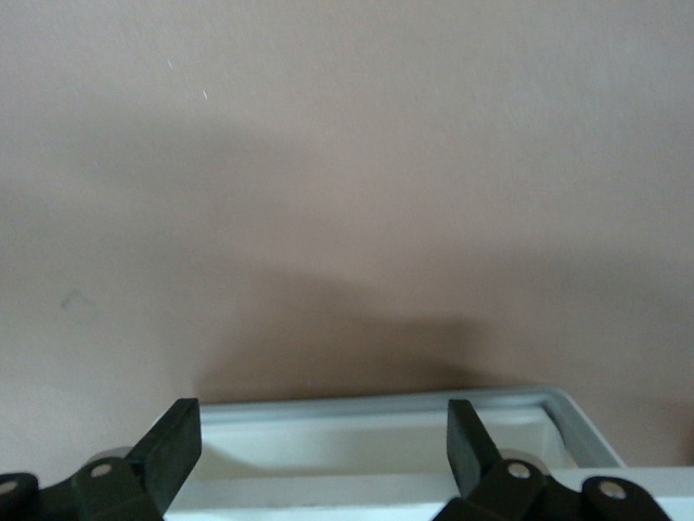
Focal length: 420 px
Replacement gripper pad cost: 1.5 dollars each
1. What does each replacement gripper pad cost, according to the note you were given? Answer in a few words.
1.5 dollars each
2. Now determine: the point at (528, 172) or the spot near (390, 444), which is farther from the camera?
spot near (390, 444)
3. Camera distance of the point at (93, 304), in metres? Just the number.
0.293
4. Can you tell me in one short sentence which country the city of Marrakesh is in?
Marrakesh is in Morocco.
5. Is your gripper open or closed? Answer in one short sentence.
My gripper is open, with its two black fingers apart.
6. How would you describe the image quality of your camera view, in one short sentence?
The image looks soft and slightly blurry.
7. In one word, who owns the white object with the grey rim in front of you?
Unknown
